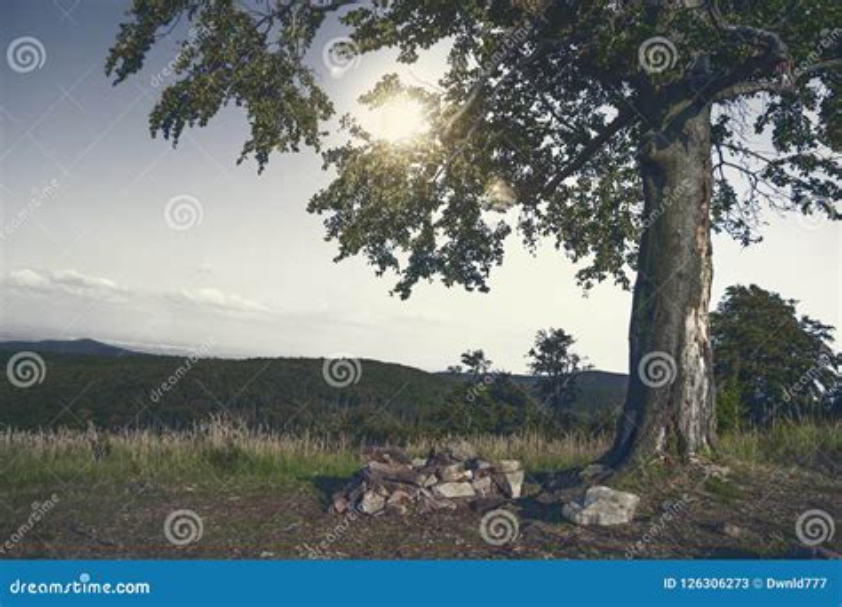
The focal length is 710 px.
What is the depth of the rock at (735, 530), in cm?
887.5
